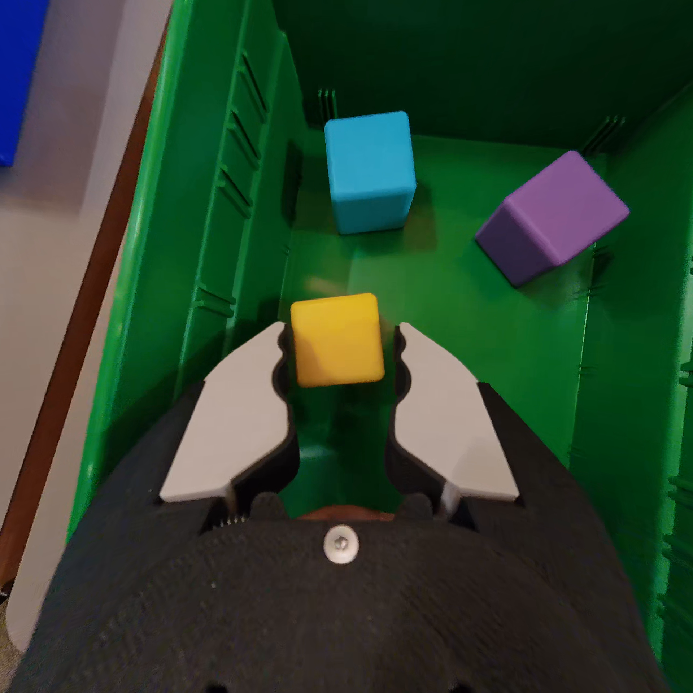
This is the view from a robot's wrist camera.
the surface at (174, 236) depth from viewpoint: 9.5 cm
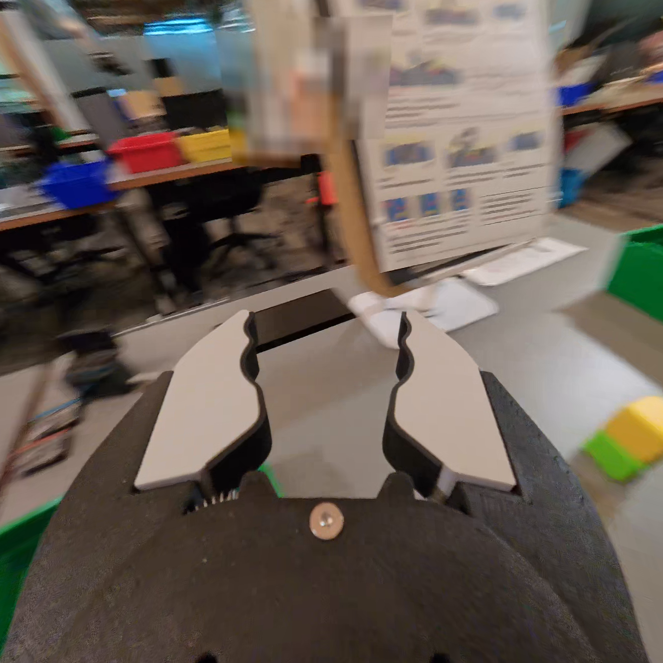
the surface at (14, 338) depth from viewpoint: 171.4 cm
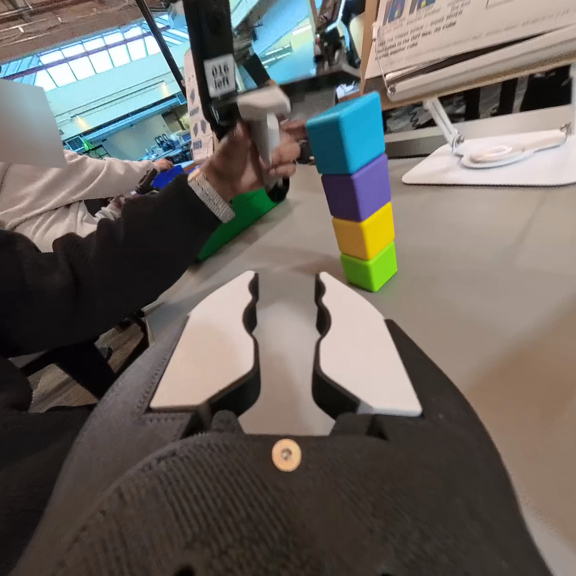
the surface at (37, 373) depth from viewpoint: 186.1 cm
